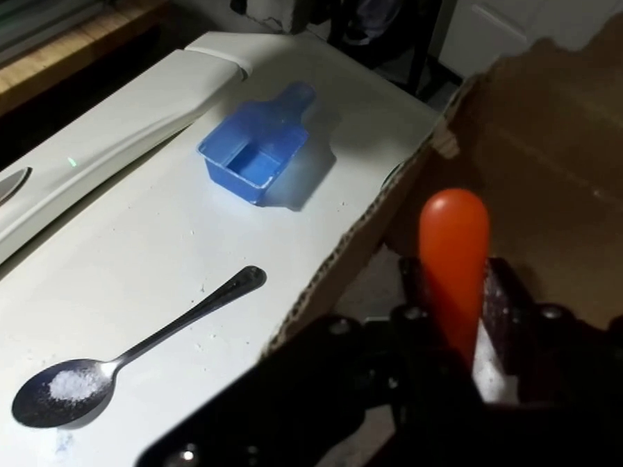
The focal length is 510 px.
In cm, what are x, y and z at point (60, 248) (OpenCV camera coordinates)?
(-18.6, 1.1, 40.3)

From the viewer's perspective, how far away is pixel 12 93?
61.7cm

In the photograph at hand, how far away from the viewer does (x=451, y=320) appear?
0.511ft

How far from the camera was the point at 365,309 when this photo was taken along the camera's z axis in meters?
0.258

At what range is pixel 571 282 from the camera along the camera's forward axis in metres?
0.216

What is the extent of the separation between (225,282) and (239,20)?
1.713 m

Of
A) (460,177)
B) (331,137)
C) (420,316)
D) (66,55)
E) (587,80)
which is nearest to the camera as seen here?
(420,316)

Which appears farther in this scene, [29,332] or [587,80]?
[29,332]

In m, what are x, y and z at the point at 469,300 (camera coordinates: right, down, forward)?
(0.049, 0.021, 0.154)

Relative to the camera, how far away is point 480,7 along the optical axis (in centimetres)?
150.6

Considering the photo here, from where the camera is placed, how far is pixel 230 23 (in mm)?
1876

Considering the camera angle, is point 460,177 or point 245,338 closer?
point 460,177

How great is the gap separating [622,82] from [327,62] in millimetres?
428

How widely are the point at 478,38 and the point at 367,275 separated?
155.6cm

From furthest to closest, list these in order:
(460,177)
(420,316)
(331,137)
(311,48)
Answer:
(311,48) → (331,137) → (460,177) → (420,316)

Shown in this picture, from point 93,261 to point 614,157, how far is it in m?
0.353

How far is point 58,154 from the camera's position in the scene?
492 millimetres

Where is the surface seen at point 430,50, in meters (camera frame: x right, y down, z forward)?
(0.414, -0.636, 1.730)

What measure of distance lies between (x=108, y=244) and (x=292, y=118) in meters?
0.178

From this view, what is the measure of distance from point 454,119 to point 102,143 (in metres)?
0.395

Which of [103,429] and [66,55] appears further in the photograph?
[66,55]

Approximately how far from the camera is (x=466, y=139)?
0.189 m

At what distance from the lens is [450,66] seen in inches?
68.22
